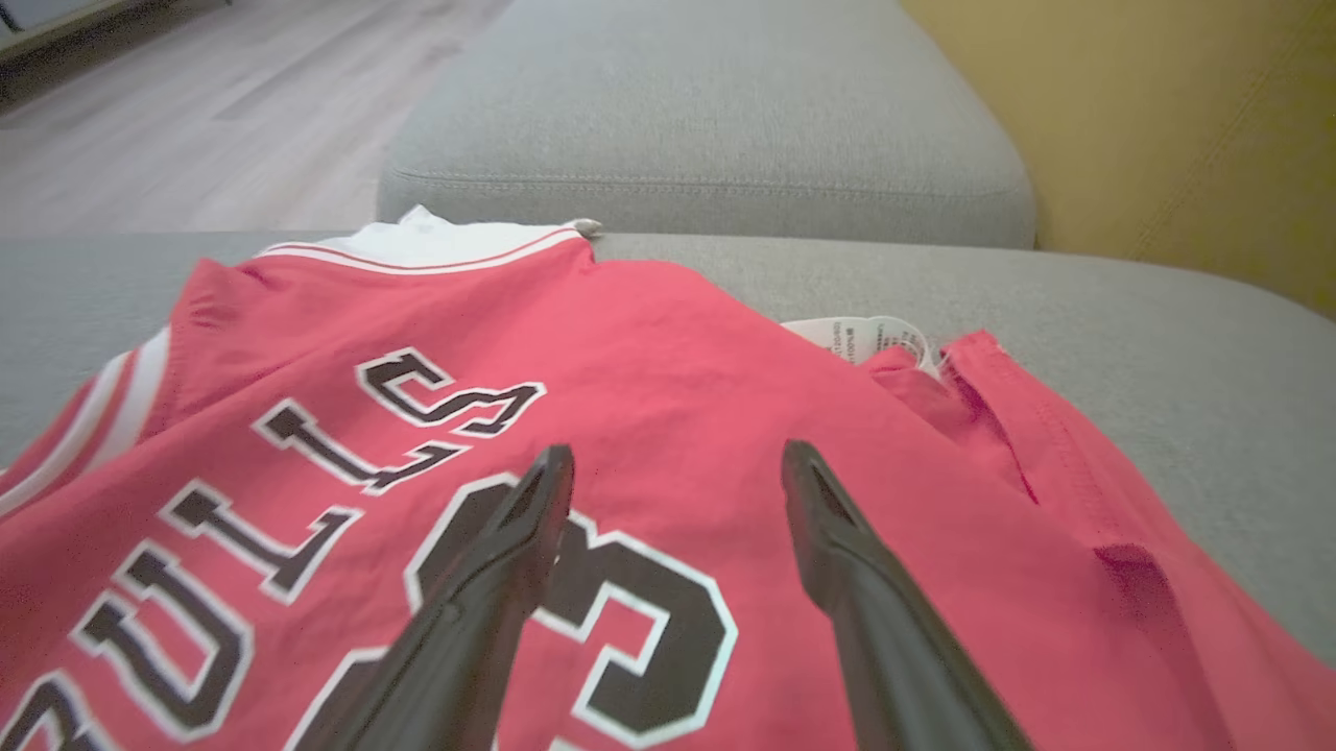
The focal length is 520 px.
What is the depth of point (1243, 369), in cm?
21.6
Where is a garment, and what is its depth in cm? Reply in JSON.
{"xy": [262, 478], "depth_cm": 14.7}
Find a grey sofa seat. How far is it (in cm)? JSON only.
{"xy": [767, 118], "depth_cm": 40.1}
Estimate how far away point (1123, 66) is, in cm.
35.6
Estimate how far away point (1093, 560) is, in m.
0.132
